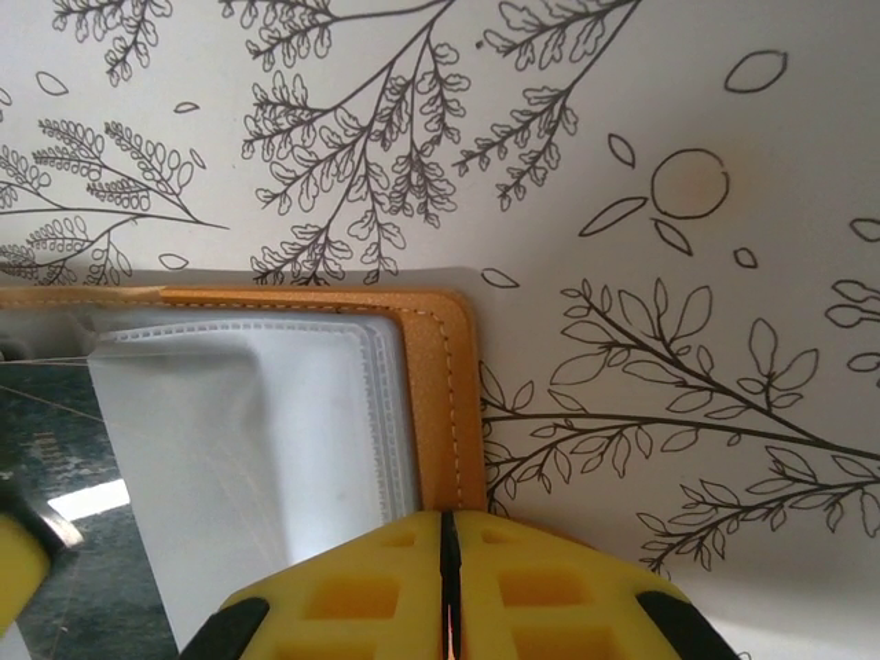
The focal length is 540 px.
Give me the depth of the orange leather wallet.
8.2 cm
